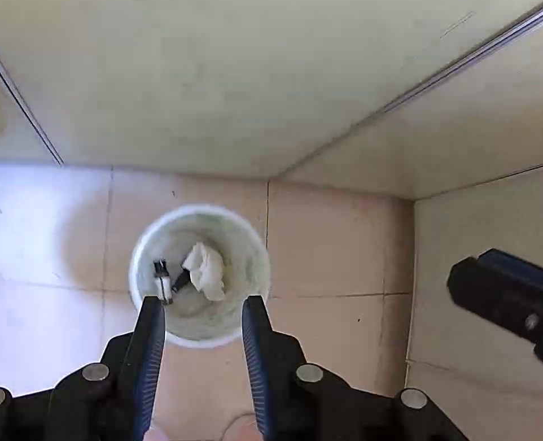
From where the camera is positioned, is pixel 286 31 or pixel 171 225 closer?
pixel 286 31

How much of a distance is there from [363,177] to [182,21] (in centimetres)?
38.9

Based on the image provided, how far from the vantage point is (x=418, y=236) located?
66.7cm

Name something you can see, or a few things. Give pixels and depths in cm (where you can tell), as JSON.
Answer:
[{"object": "white tissue wad", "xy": [207, 272], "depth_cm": 42.3}, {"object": "bin", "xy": [200, 337]}]

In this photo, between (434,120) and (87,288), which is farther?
(87,288)

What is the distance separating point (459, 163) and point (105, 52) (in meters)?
0.45

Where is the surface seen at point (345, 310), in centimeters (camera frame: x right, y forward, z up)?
(14.7, 64.9, -17.1)

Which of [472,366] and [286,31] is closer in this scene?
[286,31]

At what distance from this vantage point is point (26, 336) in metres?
0.44

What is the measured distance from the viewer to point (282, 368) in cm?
6.8

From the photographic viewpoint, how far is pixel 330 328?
24.94 inches

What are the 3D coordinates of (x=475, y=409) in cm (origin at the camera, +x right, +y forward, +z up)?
(37.1, 46.0, -31.6)

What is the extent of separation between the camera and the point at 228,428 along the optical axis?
0.55 metres

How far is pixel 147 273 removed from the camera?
41.9 cm

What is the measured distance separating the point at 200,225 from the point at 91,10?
12.31 inches

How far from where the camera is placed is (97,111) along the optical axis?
31.8cm

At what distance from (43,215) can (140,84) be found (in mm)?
338

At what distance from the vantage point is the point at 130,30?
200mm
